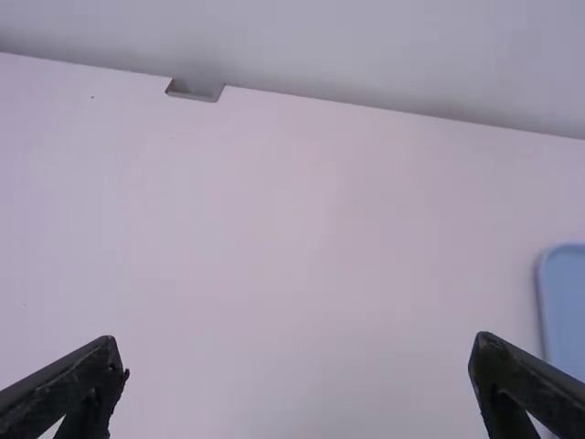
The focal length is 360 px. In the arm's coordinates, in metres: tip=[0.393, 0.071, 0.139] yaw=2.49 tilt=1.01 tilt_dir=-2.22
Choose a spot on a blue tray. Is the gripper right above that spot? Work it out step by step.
Blue tray: at (561, 267)
Going straight down, the gripper lands at: (299, 412)
Offset right in the image ≈ 0.218 m
Offset up in the image ≈ 0.103 m
Image right, in the arm's axes = (cos(yaw), sin(yaw)) = (cos(2.49), sin(2.49)) = (-0.795, 0.606)
Image up, in the arm's axes = (-sin(yaw), cos(yaw)) = (-0.606, -0.795)
Move = offset right × image right + offset up × image up = 0.218 × (-0.795, 0.606) + 0.103 × (-0.606, -0.795) = (-0.236, 0.050) m
New position = tip + move = (0.393, 0.071) + (-0.236, 0.050) = (0.157, 0.121) m
Distance to move = √((-0.236)² + 0.050²) = 0.241 m
Lined up (within 0.02 m)? 0.241 ≥ 0.02, so no
